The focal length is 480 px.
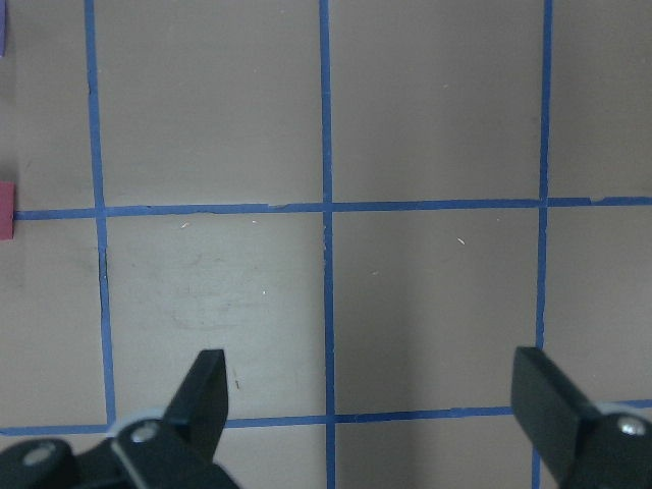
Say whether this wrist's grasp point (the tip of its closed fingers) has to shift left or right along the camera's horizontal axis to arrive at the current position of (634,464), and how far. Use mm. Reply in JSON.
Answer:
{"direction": "right", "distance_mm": 44}

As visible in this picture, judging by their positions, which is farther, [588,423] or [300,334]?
[300,334]

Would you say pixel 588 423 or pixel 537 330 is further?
pixel 537 330

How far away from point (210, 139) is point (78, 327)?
0.25m

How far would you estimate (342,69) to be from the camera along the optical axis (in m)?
0.50

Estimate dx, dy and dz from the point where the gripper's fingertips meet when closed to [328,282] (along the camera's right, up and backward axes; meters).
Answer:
(-0.018, -0.005, -0.363)

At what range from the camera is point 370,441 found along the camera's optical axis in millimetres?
540

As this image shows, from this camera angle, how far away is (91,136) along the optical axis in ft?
1.62

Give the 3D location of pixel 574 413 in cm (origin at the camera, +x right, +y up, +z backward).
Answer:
(5.4, -3.8, -10.7)

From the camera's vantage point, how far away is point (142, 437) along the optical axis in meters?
0.10

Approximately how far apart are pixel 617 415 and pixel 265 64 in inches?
18.66

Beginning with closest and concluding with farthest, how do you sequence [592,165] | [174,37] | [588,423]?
[588,423] → [174,37] → [592,165]

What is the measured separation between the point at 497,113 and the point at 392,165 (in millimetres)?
127

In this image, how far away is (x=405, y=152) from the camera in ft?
1.69

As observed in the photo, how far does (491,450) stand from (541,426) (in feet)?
1.59

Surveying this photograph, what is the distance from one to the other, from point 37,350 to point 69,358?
0.114 feet

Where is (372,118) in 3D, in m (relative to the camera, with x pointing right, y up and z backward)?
(0.041, 0.133, -0.510)

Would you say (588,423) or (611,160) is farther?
(611,160)

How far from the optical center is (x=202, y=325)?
51.8 centimetres

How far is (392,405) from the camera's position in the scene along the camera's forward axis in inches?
21.18

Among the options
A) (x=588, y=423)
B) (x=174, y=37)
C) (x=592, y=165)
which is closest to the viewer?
(x=588, y=423)

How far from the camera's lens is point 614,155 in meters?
0.53

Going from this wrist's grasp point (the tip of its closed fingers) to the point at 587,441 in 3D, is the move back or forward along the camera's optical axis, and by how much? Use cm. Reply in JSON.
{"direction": "back", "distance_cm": 5.8}

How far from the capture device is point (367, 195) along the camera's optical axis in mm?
516

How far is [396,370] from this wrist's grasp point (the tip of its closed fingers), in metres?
0.39

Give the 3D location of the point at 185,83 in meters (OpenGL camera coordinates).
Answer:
(-0.154, 0.167, -0.495)

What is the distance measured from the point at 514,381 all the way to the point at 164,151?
0.45m
